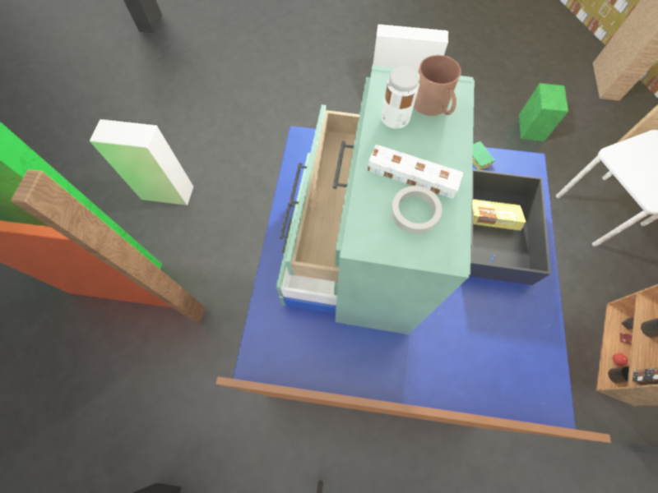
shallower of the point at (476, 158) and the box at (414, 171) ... The box at (414, 171).
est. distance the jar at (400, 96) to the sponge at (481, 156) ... 0.89 m.
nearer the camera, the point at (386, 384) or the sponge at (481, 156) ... The point at (386, 384).
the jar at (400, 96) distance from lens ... 0.78 m.
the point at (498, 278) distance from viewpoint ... 1.34 m.
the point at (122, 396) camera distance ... 2.01 m.
